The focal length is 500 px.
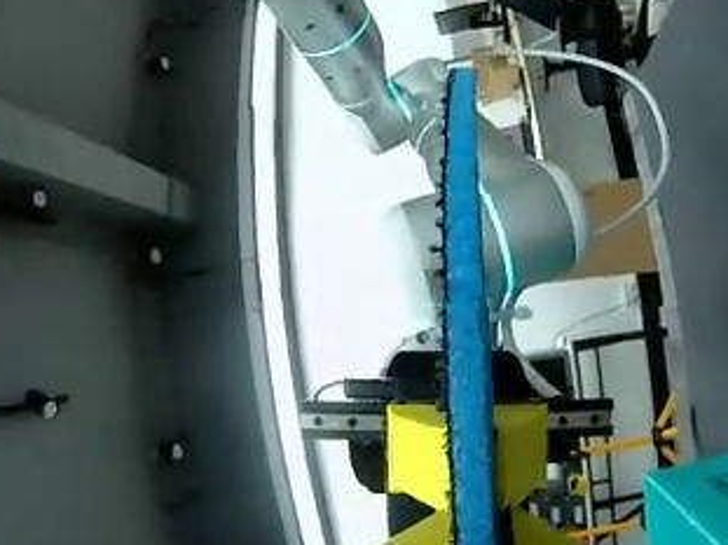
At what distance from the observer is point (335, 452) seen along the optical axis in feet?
10.904

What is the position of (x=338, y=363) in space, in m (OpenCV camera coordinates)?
(-0.187, 0.618, 3.365)

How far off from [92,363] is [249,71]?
2.228 metres

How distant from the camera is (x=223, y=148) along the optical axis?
11.207ft

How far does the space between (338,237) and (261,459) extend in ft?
5.257

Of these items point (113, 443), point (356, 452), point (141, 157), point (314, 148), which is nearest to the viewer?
point (356, 452)

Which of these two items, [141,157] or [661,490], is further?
[141,157]

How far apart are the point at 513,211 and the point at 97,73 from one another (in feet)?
10.837

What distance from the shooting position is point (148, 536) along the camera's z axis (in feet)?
8.391

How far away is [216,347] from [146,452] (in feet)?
2.827

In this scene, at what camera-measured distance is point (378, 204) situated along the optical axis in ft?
11.119

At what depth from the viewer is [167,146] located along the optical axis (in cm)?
348.4

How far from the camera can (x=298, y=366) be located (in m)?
3.441

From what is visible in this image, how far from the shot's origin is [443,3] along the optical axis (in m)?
3.437

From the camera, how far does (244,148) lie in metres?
3.328

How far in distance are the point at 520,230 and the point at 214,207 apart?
3.265 m

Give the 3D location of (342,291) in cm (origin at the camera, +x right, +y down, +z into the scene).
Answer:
(-14.6, 12.6, 340.0)

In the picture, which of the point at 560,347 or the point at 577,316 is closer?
the point at 560,347

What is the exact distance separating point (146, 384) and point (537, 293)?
2.610 m

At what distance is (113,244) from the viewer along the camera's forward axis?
2.878 meters

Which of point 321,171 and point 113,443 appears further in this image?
point 321,171

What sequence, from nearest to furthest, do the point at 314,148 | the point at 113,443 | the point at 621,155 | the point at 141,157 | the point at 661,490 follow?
the point at 661,490, the point at 113,443, the point at 621,155, the point at 141,157, the point at 314,148

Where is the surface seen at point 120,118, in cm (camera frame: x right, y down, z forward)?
(-172.0, -105.8, 299.7)
